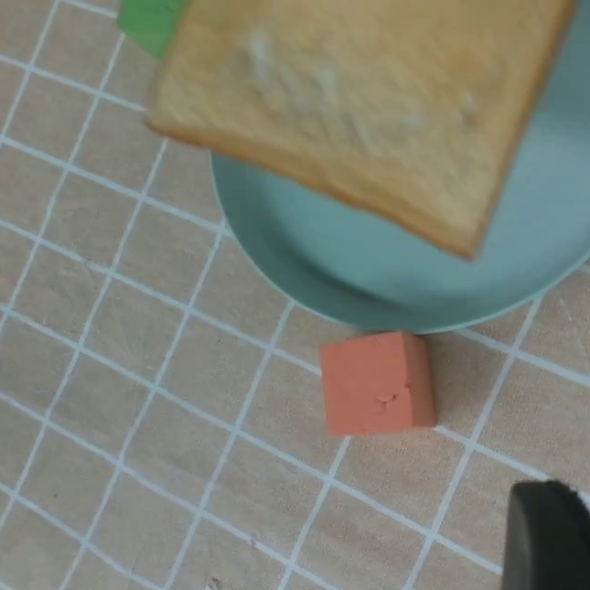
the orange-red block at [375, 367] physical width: 4 centimeters
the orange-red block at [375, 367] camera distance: 31 centimeters
